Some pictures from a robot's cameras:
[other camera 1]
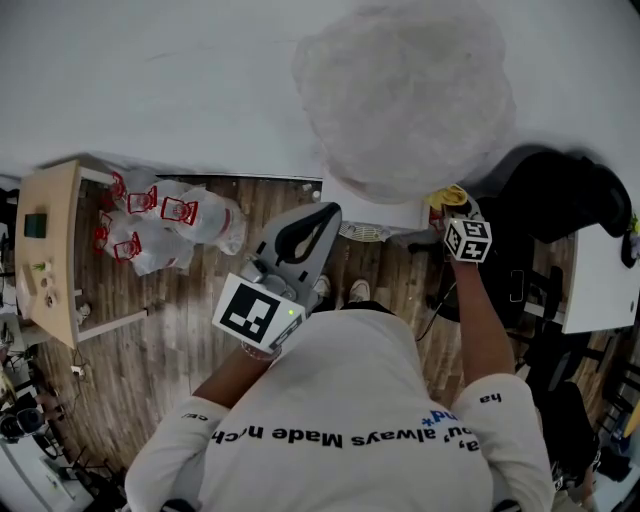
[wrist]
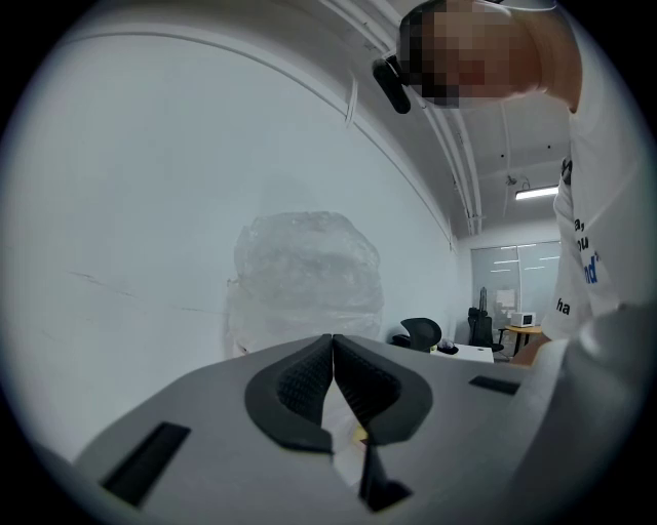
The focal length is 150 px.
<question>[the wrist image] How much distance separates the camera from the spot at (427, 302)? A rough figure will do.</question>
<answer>106 cm</answer>
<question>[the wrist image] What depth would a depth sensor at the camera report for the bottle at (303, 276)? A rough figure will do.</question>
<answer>15 cm</answer>
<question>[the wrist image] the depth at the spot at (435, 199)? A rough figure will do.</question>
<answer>147 cm</answer>
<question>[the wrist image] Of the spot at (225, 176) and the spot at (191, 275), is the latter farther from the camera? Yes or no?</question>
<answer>No</answer>
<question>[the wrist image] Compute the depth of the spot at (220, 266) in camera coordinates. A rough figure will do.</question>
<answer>30 cm</answer>
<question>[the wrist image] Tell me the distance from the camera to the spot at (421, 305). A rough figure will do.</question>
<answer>98 cm</answer>
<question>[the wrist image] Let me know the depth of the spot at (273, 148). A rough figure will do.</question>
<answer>39 cm</answer>
